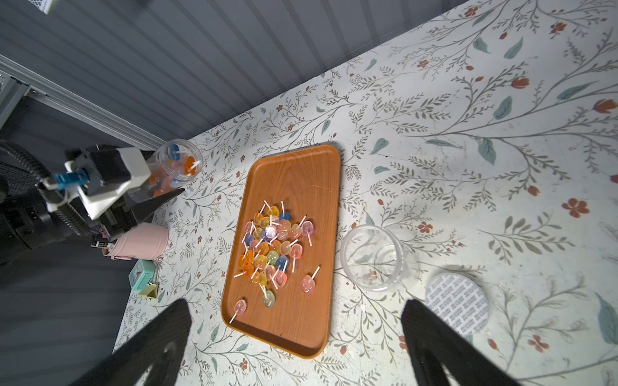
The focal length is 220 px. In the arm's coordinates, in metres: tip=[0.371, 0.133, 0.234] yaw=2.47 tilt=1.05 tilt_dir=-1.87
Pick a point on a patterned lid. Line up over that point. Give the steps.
Patterned lid: at (456, 303)
Going straight down, the gripper lands at: (397, 311)
Gap right in the picture ≈ 0.061 m
Gap up in the picture ≈ 0.007 m
Picture right, in the arm's axes = (cos(yaw), sin(yaw)) = (cos(2.47), sin(2.47)) = (-0.783, 0.622)
Picture up, in the arm's axes = (-sin(yaw), cos(yaw)) = (-0.622, -0.783)
Move = gap right × picture right + gap up × picture up = 0.061 × (-0.783, 0.622) + 0.007 × (-0.622, -0.783) = (-0.052, 0.032) m
Target = tip + move = (0.371, 0.133) + (-0.052, 0.032) = (0.319, 0.165) m
Length of the move = √((-0.052)² + 0.032²) = 0.061 m
Already lined up (within 0.02 m)? 0.061 ≥ 0.02, so no
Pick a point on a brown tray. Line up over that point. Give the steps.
Brown tray: at (293, 174)
Going straight down, the gripper lands at: (397, 311)
Gap right in the picture ≈ -0.145 m
Gap up in the picture ≈ 0.216 m
Picture right, in the arm's axes = (cos(yaw), sin(yaw)) = (cos(2.47), sin(2.47)) = (-0.783, 0.622)
Picture up, in the arm's axes = (-sin(yaw), cos(yaw)) = (-0.622, -0.783)
Move = gap right × picture right + gap up × picture up = -0.145 × (-0.783, 0.622) + 0.216 × (-0.622, -0.783) = (-0.021, -0.259) m
Target = tip + move = (0.371, 0.133) + (-0.021, -0.259) = (0.350, -0.126) m
Length of the move = √((-0.021)² + (-0.259)²) = 0.260 m
Already lined up (within 0.02 m)? 0.260 ≥ 0.02, so no
